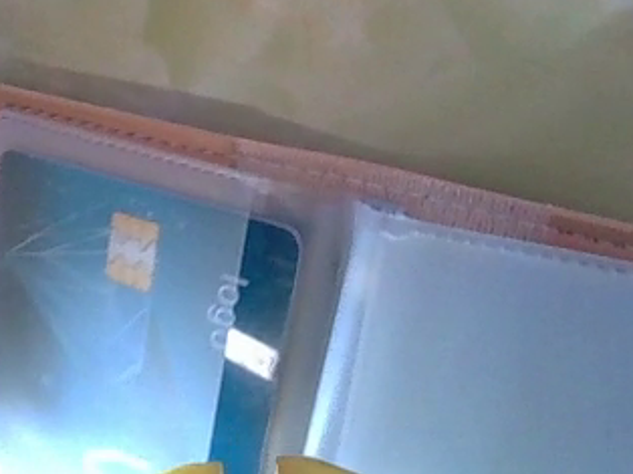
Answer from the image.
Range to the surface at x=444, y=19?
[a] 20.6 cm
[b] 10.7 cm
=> [b] 10.7 cm
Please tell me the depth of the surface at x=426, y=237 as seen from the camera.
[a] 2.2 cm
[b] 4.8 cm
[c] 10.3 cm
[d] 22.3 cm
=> [c] 10.3 cm
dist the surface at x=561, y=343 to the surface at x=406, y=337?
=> 1.9 cm.
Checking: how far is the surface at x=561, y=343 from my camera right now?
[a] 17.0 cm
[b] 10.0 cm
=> [b] 10.0 cm
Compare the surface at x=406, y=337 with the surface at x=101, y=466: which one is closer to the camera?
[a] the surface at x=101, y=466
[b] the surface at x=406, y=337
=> [b] the surface at x=406, y=337
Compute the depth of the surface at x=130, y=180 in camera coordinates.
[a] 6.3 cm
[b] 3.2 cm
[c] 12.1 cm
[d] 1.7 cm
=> [c] 12.1 cm
